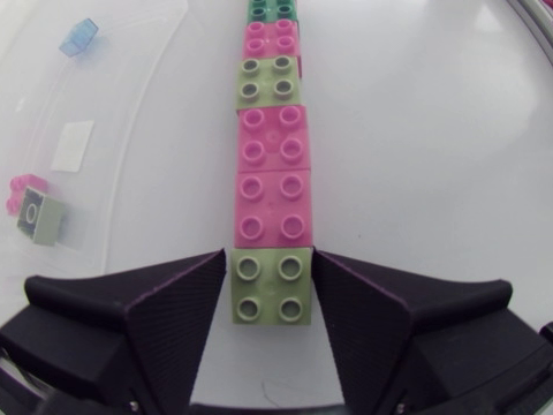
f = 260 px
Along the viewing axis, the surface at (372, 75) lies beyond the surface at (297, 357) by 24 millimetres.
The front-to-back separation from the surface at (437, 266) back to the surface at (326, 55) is 29 millimetres.
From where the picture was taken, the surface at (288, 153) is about 111 millimetres away.
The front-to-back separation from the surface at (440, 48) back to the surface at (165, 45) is 22 millimetres.
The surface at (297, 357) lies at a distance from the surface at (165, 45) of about 219 millimetres.
